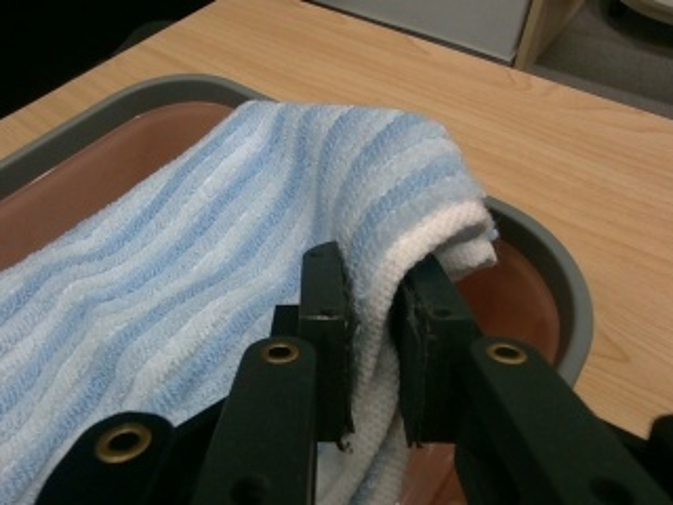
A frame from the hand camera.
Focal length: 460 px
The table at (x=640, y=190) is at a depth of 26.5 centimeters.
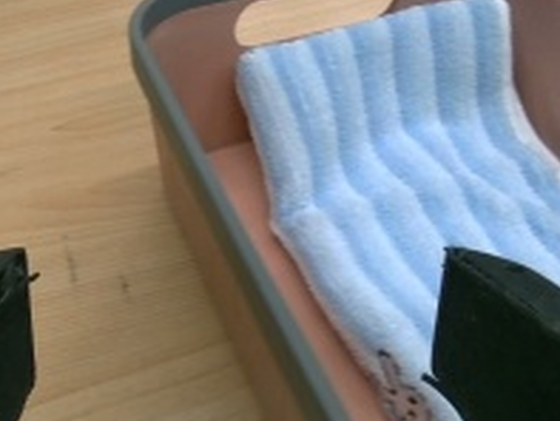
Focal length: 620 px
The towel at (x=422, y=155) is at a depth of 28.9 centimeters.
